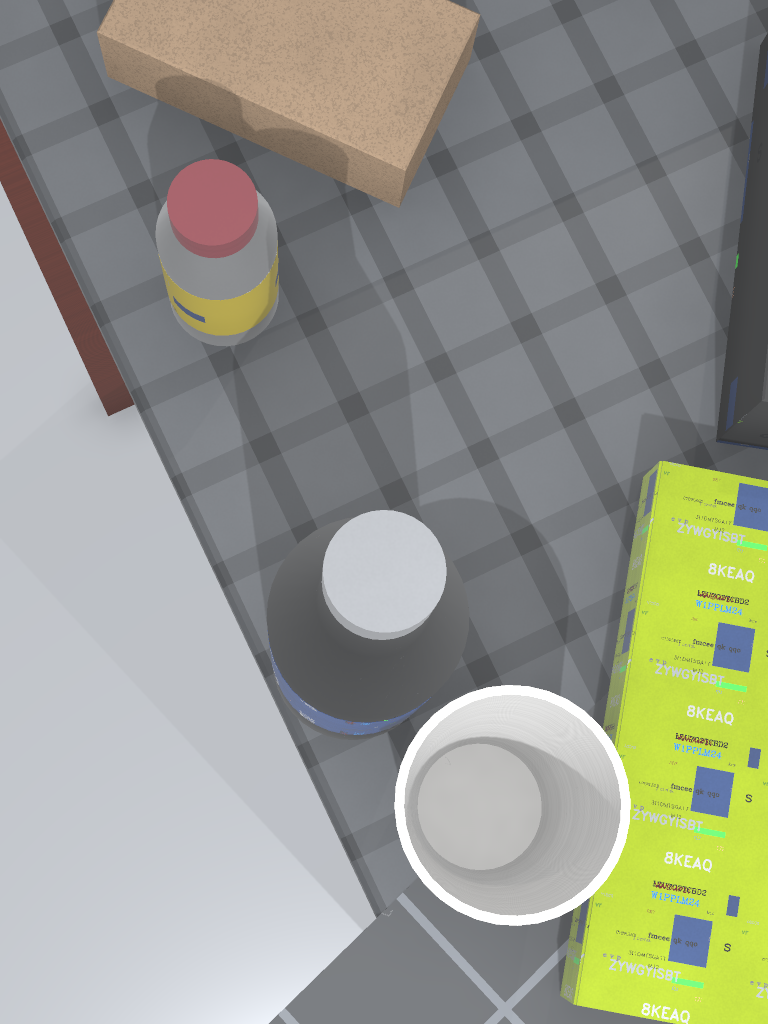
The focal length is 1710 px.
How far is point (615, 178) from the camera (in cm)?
68.1
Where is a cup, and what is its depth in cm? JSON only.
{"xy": [512, 805], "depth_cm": 63.1}
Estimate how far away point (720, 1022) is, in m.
0.594
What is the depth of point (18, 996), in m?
1.431
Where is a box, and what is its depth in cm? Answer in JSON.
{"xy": [303, 75], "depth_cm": 63.8}
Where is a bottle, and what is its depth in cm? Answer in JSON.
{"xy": [365, 624], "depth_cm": 41.2}
